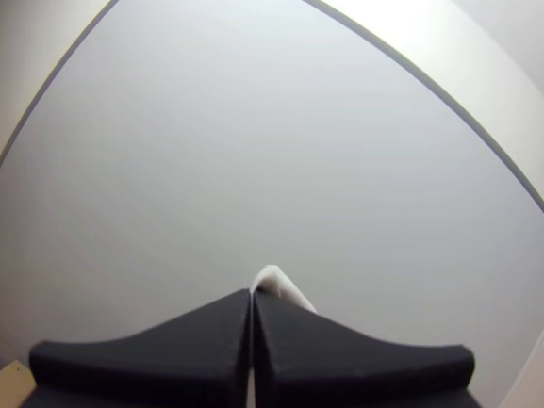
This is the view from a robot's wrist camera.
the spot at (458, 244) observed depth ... 80.8cm.
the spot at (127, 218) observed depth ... 71.3cm.
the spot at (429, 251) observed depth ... 79.5cm.
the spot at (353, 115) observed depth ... 78.9cm.
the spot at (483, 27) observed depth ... 88.2cm.
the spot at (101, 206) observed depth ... 70.6cm.
